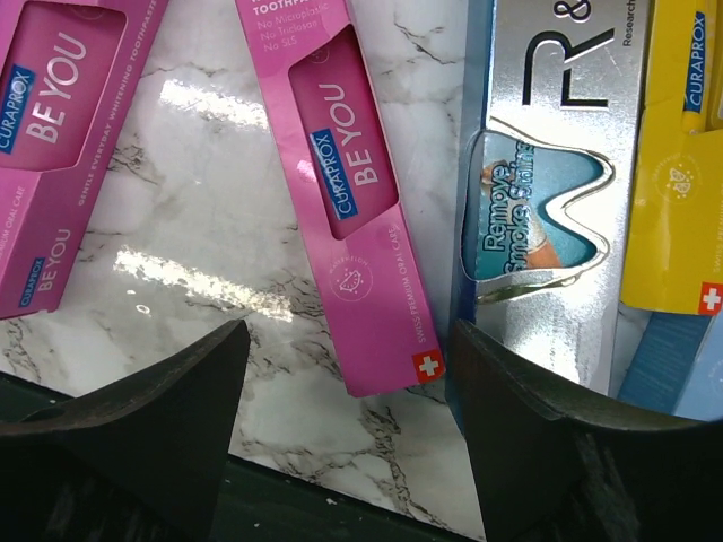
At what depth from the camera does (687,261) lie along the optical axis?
139 millimetres

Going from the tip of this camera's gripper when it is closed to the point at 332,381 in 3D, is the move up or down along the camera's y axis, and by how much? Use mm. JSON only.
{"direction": "down", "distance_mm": 27}

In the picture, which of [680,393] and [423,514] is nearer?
[680,393]

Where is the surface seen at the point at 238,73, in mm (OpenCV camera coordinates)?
(-52, -83, 183)

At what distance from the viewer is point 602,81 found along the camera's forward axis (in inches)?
5.33

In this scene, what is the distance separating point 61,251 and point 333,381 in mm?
128

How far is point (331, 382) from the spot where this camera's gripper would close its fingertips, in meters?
0.052

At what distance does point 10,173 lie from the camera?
16.0 centimetres

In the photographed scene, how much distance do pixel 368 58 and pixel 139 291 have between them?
0.140m

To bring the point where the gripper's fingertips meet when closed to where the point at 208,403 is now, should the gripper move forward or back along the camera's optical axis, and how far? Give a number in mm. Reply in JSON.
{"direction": "back", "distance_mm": 35}

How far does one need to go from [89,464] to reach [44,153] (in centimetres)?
14.9

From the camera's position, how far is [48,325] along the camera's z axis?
0.200 meters

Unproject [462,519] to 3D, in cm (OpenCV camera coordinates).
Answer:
(4.3, 10.8, 19.3)

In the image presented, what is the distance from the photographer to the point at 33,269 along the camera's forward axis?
175mm

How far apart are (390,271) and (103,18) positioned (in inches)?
5.70

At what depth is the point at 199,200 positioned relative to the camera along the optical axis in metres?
0.189

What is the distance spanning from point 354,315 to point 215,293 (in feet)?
0.238

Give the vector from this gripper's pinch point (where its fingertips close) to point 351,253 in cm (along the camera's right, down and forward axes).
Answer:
(0.2, -2.6, 0.3)

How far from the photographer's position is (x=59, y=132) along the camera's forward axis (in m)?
0.168

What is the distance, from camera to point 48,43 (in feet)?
0.530

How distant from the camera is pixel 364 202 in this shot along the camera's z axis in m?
0.150

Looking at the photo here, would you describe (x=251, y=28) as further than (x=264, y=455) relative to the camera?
No

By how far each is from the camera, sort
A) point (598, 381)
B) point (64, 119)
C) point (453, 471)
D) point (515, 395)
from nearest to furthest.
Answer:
point (515, 395) < point (598, 381) < point (64, 119) < point (453, 471)

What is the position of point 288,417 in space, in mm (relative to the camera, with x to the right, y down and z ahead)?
(-34, 63, 195)

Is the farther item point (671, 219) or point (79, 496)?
point (671, 219)

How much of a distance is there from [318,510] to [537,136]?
0.178 metres

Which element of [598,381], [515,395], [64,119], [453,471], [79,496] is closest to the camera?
[79,496]
